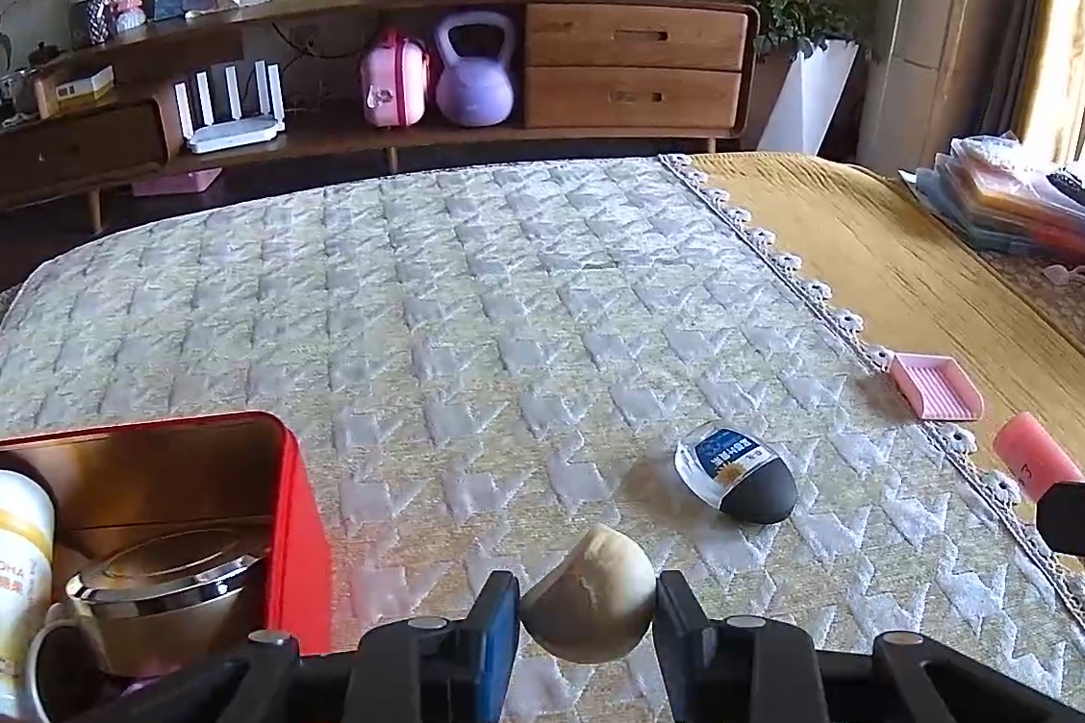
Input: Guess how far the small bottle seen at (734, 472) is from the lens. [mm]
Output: 281
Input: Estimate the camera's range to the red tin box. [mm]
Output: 236
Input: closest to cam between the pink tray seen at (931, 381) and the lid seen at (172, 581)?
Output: lid
